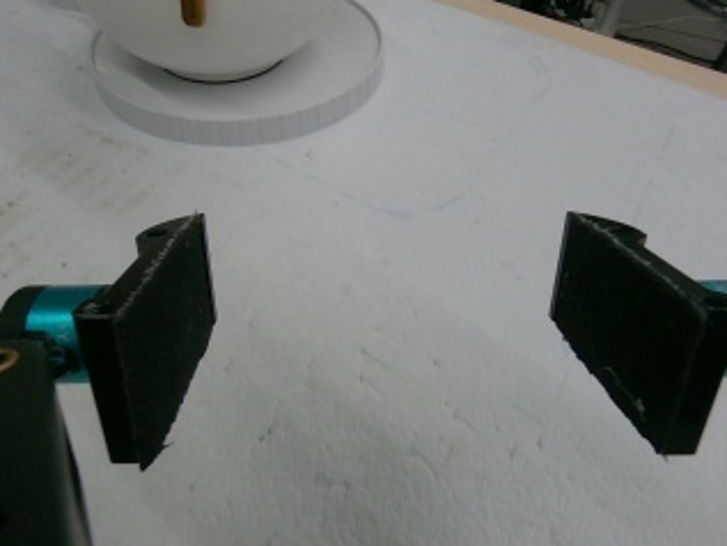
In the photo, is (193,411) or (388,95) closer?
(193,411)

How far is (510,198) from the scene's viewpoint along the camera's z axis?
236mm

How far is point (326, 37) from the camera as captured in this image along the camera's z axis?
292mm

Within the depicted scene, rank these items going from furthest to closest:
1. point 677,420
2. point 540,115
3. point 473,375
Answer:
point 540,115 > point 473,375 > point 677,420

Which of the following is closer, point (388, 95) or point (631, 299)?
point (631, 299)

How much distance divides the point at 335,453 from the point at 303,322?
5.0 centimetres

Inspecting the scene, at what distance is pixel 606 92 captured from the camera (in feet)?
0.98

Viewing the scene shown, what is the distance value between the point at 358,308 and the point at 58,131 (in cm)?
18.4

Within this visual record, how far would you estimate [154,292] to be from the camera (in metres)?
0.08

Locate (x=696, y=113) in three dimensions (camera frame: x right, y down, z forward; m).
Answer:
(0.190, -0.091, 0.290)

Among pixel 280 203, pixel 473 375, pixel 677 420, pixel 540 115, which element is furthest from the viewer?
pixel 540 115

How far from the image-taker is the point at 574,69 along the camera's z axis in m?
0.31

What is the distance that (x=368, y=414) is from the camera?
0.17 metres

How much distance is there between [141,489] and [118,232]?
109mm

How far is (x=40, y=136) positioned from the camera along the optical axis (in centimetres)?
24.3

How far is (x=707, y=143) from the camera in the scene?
0.27 metres

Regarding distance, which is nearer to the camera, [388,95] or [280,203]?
[280,203]

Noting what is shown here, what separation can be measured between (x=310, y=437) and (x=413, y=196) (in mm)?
121

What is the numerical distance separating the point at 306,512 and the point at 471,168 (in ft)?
0.57

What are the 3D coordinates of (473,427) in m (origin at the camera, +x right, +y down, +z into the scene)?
(0.036, 0.051, 0.165)

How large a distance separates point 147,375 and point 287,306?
0.11 m

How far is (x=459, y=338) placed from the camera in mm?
186

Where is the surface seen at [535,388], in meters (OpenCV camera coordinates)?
(0.060, 0.040, 0.175)
